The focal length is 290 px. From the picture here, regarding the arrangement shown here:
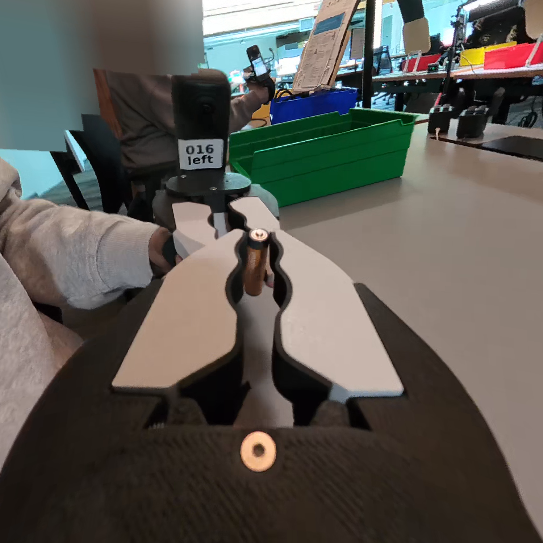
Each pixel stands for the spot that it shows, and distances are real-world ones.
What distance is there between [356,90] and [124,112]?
80.5cm

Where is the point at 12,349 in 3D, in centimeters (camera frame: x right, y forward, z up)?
(-19.2, 21.3, -5.6)

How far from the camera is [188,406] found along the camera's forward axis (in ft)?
0.204

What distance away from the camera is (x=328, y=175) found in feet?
1.570

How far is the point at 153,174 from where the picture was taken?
39.42 inches

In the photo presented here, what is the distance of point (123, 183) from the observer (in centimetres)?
112.6

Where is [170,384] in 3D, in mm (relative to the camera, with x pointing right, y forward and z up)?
(-23, 66, -24)

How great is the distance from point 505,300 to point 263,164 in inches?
13.03

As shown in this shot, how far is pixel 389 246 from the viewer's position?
35.3cm

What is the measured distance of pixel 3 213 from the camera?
0.322 meters

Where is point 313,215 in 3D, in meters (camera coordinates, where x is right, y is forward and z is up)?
(0.064, 0.449, 0.090)

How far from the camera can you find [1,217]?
319mm

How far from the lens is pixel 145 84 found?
0.878 m

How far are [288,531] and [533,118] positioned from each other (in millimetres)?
2348

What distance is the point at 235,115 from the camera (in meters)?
0.983

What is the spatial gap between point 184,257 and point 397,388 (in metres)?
0.139

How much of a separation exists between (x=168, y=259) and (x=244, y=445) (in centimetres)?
21.4

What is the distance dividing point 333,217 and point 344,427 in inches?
15.77
